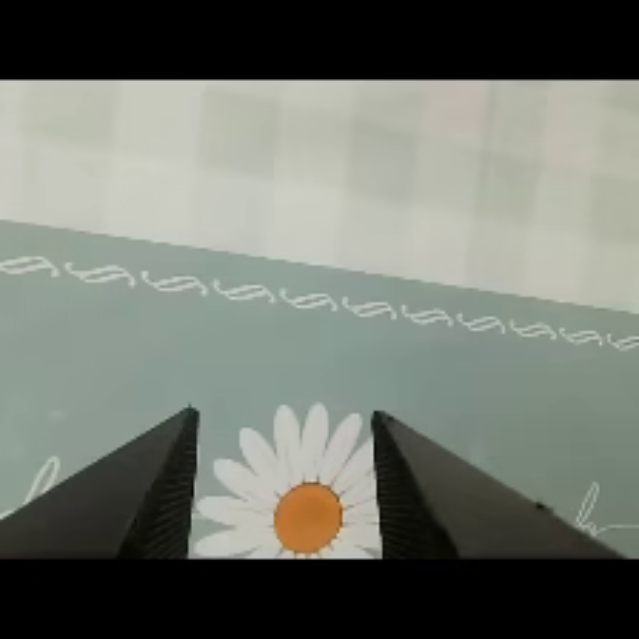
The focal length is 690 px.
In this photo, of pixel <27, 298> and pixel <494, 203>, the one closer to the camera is pixel <27, 298>.
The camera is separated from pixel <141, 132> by 323mm.
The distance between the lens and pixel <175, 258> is 331mm.
